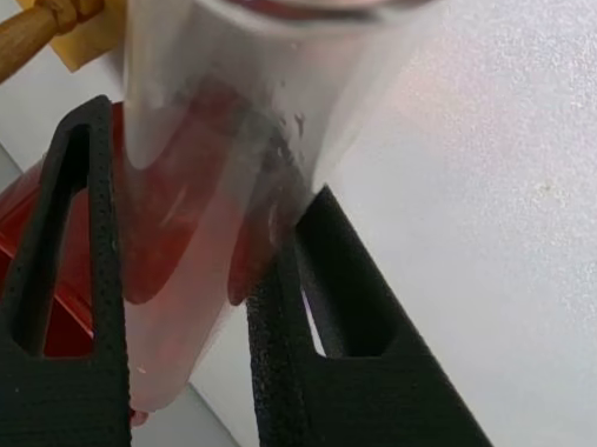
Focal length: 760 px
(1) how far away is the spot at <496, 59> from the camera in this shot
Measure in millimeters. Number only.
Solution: 182
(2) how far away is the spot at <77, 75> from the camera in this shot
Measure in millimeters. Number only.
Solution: 296
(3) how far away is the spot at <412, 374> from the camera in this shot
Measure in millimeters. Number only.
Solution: 85
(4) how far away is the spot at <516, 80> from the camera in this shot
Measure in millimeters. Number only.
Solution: 183
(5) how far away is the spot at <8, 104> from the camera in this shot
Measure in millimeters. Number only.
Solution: 357
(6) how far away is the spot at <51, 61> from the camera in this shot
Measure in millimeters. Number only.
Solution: 301
